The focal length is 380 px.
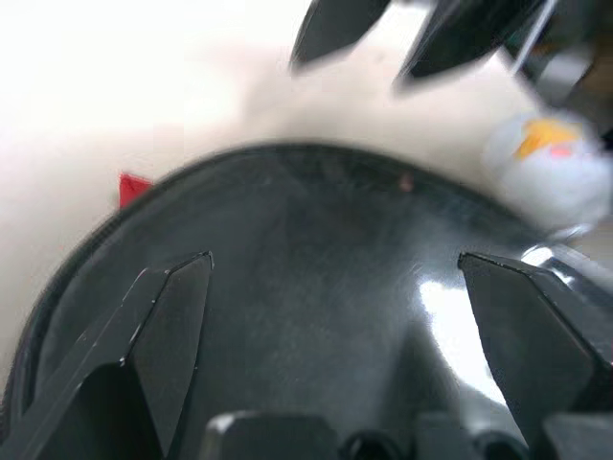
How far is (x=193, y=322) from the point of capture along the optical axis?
3.41 inches

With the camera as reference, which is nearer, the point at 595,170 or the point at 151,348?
the point at 151,348

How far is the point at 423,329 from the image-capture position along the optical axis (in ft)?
0.45

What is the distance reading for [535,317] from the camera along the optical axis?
2.83 inches

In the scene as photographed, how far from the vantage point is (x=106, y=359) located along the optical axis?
58mm

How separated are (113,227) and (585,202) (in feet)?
0.66

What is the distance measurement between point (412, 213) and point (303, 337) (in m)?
0.09

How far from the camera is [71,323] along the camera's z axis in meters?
0.11

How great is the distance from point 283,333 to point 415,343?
0.05m

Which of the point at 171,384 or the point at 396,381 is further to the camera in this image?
the point at 396,381

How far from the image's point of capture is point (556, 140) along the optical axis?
17.5cm

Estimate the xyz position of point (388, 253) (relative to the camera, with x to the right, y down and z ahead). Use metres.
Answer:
(0.035, 0.009, 0.162)

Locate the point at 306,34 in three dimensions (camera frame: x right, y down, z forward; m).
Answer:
(0.000, -0.085, 0.159)

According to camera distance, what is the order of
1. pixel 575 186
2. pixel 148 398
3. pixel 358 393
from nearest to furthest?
pixel 148 398
pixel 358 393
pixel 575 186

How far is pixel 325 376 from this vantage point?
0.387 ft

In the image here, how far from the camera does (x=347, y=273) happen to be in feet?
0.48

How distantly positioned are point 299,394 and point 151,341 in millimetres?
61

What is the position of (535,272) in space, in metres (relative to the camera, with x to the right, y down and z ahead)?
(0.048, 0.008, 0.079)

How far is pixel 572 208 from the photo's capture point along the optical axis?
0.557ft

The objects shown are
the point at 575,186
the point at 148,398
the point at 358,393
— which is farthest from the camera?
the point at 575,186

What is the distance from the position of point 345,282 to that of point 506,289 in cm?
6.9

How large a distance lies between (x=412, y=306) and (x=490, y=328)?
0.178ft

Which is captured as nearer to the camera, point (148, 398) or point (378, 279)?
point (148, 398)
